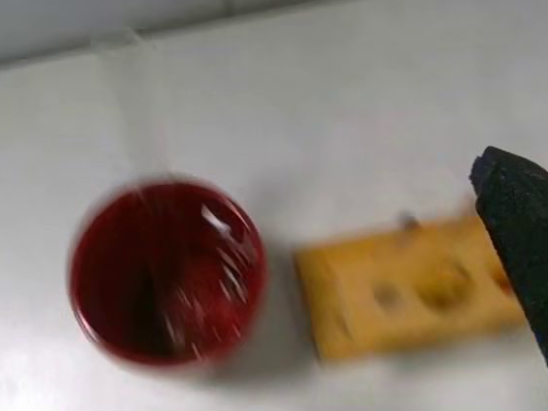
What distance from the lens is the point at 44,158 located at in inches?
14.55

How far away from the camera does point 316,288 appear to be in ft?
1.096

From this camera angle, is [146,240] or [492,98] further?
[492,98]

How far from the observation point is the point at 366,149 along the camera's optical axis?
377mm

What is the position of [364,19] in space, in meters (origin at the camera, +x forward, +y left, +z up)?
(0.406, -0.055, 0.117)

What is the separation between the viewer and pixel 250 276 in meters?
0.265

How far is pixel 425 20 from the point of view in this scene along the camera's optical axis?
407 millimetres

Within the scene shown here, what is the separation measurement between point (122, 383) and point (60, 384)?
0.034m

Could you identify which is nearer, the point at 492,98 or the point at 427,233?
the point at 427,233

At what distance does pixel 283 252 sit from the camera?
0.355 metres

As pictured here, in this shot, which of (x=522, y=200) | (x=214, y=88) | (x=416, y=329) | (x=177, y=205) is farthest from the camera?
(x=214, y=88)

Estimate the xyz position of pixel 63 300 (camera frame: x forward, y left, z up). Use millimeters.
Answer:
(342, 117, -53)

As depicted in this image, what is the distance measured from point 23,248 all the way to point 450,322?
23.1 centimetres

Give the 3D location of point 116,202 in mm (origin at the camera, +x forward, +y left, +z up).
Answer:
(265, 67, 1)

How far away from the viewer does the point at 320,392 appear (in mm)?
331

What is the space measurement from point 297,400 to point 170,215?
0.380ft

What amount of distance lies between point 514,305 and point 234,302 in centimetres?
13.0

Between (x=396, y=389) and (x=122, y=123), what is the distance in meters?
0.214

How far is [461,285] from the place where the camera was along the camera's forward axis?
0.869ft

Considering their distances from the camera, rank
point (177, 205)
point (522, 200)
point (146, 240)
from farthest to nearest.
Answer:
point (146, 240), point (177, 205), point (522, 200)

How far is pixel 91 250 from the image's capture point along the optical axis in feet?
0.875

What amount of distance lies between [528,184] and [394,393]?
242 millimetres

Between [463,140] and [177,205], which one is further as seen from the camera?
[463,140]
